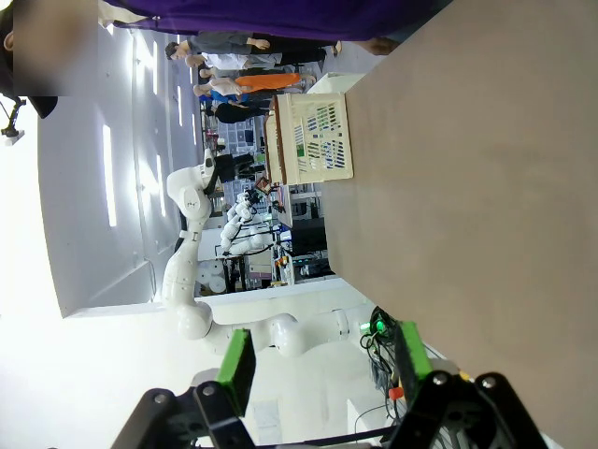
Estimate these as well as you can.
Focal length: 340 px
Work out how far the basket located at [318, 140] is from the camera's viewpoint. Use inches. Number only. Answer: 33.9
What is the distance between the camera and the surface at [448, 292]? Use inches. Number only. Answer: 20.4
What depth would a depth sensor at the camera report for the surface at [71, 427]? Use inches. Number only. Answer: 74.1
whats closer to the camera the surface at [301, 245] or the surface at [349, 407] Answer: surface at [349, 407]
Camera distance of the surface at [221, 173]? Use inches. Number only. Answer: 41.2
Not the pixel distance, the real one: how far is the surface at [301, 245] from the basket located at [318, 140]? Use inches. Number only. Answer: 89.9
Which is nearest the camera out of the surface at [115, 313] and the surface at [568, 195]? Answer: surface at [568, 195]
